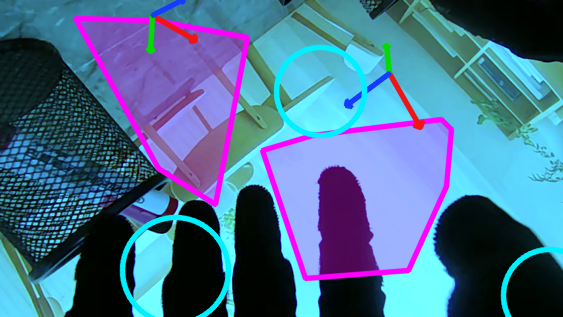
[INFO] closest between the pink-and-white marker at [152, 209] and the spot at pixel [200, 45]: the pink-and-white marker at [152, 209]
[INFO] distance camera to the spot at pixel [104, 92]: 296 millimeters
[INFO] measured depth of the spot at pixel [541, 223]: 472 millimeters
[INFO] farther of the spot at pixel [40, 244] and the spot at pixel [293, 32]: the spot at pixel [293, 32]
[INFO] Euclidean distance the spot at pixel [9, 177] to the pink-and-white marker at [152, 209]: 79 millimeters
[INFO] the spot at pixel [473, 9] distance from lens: 262 millimeters
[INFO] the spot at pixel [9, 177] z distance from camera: 168 millimeters
